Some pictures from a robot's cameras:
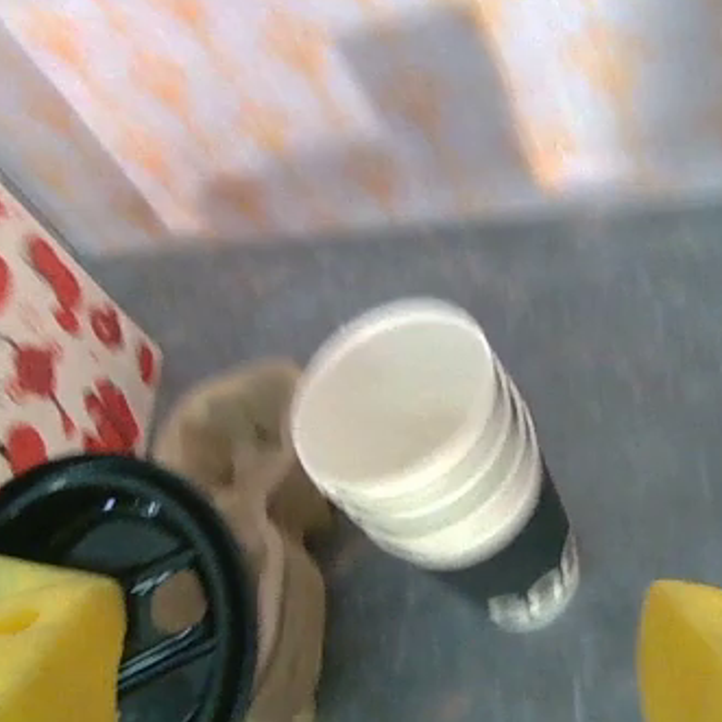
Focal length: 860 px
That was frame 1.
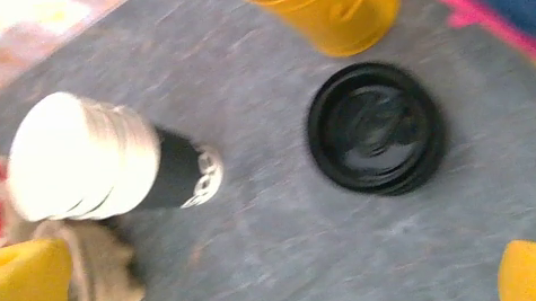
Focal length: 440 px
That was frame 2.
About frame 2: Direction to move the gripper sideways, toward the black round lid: right.
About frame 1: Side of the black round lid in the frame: left.
